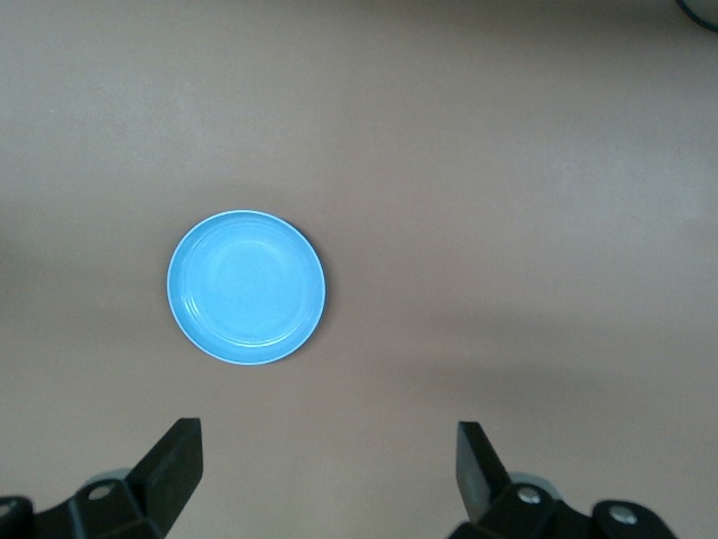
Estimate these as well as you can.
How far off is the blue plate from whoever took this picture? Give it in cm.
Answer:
56.1 centimetres.
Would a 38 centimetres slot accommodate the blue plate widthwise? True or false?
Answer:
True.
